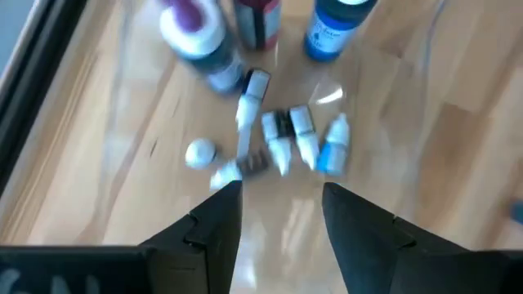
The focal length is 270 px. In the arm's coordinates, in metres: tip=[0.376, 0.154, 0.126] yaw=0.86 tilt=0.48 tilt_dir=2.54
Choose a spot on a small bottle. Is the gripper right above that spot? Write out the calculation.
Small bottle: at (333, 155)
Spot straight below the gripper: (283, 189)
Offset right in the image ≈ 0.038 m
Offset up in the image ≈ 0.026 m
Image right, in the arm's axes = (cos(yaw), sin(yaw)) = (cos(0.86), sin(0.86)) = (0.652, 0.758)
Image up, in the arm's axes = (-sin(yaw), cos(yaw)) = (-0.758, 0.652)
Move = offset right · image right + offset up · image up = 0.038 · (0.652, 0.758) + 0.026 · (-0.758, 0.652) = (0.005, 0.046) m
New position = tip + move = (0.376, 0.154) + (0.005, 0.046) = (0.381, 0.200) m
Length of the move = √(0.005² + 0.046²) = 0.046 m
Lined up (within 0.02 m)? 0.046 ≥ 0.02, so no
